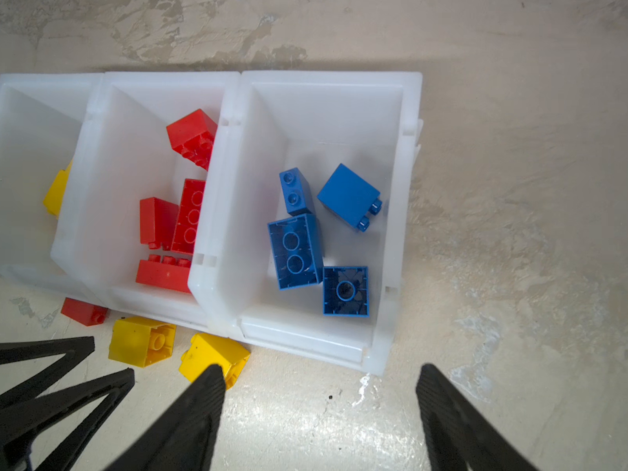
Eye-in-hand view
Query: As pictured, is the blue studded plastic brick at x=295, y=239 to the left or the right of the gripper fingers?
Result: Left.
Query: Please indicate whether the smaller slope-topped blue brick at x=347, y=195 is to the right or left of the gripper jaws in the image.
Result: Right.
